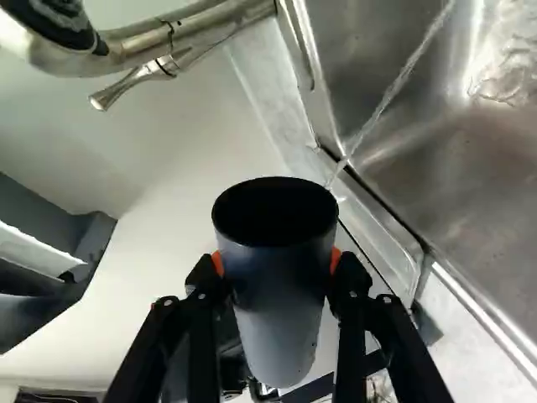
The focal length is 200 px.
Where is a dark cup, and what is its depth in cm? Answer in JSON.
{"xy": [274, 222], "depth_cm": 17.6}
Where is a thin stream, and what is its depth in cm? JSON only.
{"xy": [398, 84], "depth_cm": 29.7}
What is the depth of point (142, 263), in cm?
62.0
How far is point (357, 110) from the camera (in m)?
0.316
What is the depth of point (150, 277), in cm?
67.2
